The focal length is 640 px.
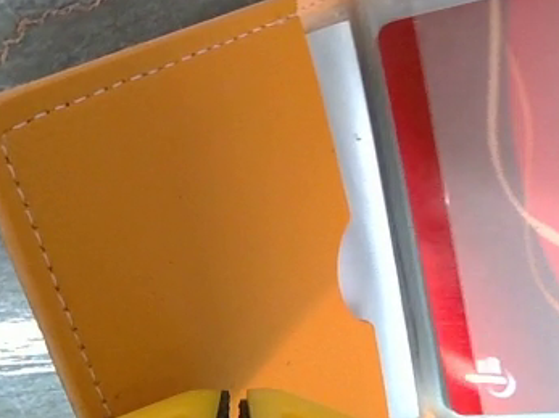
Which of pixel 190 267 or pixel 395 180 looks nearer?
pixel 190 267

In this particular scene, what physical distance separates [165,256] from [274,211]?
0.074 ft

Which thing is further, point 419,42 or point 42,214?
point 419,42

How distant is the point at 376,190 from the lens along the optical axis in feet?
0.395

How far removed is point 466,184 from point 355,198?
0.020 meters

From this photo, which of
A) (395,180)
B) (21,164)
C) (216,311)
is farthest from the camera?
(395,180)

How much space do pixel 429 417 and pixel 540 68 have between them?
0.079m

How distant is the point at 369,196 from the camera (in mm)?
120

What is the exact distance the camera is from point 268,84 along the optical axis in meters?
0.101

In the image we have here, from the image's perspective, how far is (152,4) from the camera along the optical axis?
4.29 inches

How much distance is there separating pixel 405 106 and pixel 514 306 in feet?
0.147

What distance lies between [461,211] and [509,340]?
29 mm

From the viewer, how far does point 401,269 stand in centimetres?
12.7

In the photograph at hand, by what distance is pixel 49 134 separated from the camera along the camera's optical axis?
0.249ft

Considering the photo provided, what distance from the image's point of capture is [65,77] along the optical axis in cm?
7.7

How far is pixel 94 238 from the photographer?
0.081 metres

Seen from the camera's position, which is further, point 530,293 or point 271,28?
point 530,293

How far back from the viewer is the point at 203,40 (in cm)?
9.2

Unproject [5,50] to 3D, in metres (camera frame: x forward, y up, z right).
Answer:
(0.104, 0.027, -0.047)

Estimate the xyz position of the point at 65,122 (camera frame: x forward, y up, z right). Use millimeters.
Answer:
(77, 11, -27)

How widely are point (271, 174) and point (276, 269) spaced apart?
0.016 m

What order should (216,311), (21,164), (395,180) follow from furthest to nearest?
(395,180) → (216,311) → (21,164)

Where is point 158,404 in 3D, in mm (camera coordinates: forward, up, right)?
(84, -26, -16)
